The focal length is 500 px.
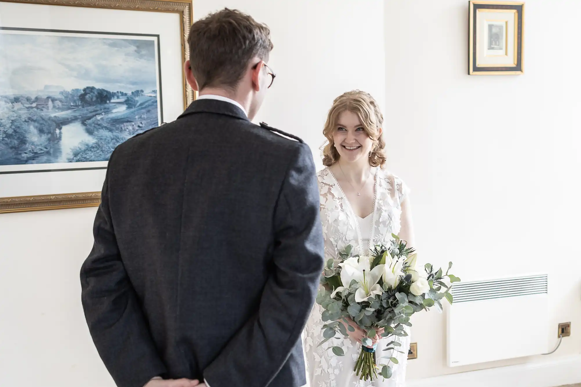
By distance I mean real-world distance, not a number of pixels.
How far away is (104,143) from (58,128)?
0.19m

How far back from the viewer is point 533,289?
2943 millimetres

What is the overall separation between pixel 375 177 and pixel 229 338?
1.25 m

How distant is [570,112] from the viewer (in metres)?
2.98

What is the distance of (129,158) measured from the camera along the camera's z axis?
3.68 feet

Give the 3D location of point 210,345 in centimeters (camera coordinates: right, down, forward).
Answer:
(-18, 34, 111)

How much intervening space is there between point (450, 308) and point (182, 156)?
2.22 meters

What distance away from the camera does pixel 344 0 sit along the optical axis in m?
2.42

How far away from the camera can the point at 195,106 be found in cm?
109

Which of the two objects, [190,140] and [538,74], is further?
[538,74]

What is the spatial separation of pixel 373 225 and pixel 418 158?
0.86 m

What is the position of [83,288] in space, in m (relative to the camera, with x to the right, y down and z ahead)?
(-0.50, 0.23, 1.20)

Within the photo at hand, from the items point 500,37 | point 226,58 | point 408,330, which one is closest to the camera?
point 226,58

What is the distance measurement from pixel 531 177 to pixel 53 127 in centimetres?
259

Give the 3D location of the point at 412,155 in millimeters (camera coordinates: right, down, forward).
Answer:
(677, -213, 2752)

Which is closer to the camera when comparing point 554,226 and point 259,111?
point 259,111

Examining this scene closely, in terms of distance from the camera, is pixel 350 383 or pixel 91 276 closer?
pixel 91 276

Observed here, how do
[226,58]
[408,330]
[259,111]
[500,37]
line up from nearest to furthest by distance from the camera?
1. [226,58]
2. [408,330]
3. [259,111]
4. [500,37]

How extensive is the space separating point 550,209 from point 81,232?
8.63ft

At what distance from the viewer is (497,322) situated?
2875 millimetres

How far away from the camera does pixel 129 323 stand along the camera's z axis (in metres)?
1.17

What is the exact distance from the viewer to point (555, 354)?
10.2ft

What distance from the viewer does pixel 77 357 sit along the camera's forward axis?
2170mm
